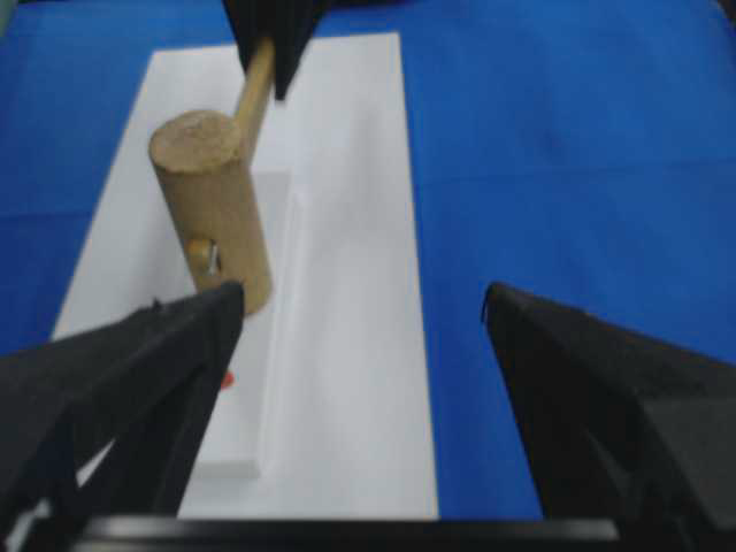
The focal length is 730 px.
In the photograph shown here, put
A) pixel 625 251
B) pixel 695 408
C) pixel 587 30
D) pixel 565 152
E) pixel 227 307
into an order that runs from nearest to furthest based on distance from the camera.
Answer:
pixel 695 408 < pixel 227 307 < pixel 625 251 < pixel 565 152 < pixel 587 30

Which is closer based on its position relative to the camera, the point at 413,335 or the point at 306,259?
the point at 413,335

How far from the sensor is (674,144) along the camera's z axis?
527 millimetres

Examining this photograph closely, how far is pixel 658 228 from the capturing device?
1.544 feet

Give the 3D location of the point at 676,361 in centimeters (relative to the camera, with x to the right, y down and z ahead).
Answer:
(4.6, 1.3, 10.5)

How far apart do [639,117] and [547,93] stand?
0.073 metres

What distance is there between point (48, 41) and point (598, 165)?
20.57 inches

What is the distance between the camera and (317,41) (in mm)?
653

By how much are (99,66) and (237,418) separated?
16.78 inches

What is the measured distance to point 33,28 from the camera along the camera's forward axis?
72.1 cm

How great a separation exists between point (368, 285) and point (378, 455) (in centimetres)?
11.6

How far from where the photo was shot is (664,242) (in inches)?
18.19

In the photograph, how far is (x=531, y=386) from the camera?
139mm

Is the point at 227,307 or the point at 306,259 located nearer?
the point at 227,307

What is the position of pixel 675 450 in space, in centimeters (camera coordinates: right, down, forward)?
(3.8, 2.1, 8.7)

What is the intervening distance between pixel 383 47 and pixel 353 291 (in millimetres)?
284

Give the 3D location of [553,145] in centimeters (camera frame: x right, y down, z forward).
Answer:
(14.5, -9.3, 53.6)

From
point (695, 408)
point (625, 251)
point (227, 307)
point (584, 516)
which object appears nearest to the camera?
point (695, 408)

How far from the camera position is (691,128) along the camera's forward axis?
538mm

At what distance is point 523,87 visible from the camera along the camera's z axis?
23.13 inches

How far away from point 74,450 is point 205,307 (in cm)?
5.2

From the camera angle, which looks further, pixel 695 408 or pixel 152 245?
pixel 152 245

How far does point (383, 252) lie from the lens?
468mm
